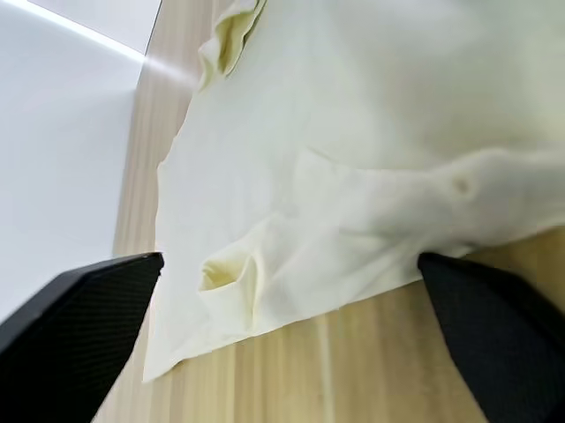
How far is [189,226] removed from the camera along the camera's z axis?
0.930 feet

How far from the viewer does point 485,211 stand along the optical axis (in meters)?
0.095

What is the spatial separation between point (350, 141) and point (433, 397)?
120mm

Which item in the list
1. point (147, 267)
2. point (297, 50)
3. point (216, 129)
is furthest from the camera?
point (216, 129)

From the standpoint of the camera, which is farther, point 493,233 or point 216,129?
point 216,129

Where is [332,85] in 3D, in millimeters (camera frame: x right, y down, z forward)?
(27, -88, 164)

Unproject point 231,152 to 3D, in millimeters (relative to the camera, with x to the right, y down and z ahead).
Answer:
(-51, -70, 245)

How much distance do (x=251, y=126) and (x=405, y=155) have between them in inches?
5.94

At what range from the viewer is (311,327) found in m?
0.146

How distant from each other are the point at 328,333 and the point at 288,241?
57mm

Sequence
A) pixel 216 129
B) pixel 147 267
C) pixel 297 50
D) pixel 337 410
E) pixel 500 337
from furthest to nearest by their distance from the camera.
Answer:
pixel 216 129, pixel 297 50, pixel 337 410, pixel 147 267, pixel 500 337

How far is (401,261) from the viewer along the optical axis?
0.324 feet

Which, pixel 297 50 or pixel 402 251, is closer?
pixel 402 251

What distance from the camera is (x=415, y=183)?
98 mm

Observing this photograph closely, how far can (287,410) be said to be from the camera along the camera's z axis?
0.477ft

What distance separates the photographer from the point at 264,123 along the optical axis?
0.690 ft

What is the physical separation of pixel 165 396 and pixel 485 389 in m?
0.298

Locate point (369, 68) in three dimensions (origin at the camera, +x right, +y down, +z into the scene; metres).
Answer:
(0.044, -0.087, 0.145)

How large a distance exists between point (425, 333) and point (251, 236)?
0.118 meters

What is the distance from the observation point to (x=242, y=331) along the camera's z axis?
181 mm

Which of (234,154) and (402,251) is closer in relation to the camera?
(402,251)

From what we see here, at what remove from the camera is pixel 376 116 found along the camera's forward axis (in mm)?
136

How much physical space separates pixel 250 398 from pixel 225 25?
1.085 ft
